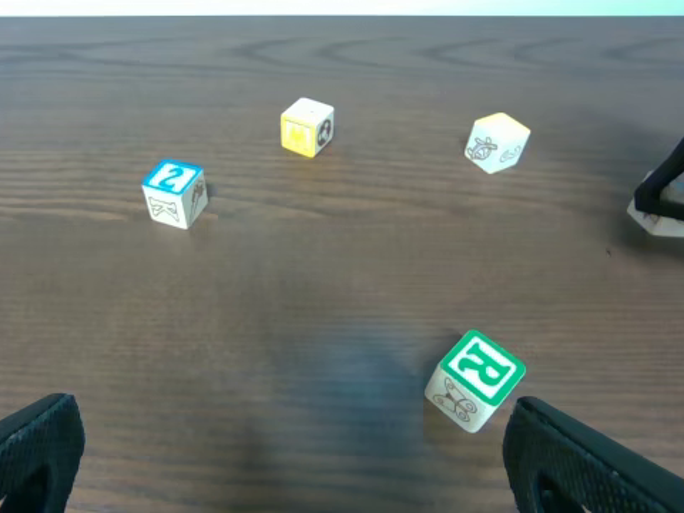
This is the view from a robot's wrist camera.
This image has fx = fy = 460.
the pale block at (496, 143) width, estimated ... 4.1 centimetres.
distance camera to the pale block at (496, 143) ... 33.1 centimetres.
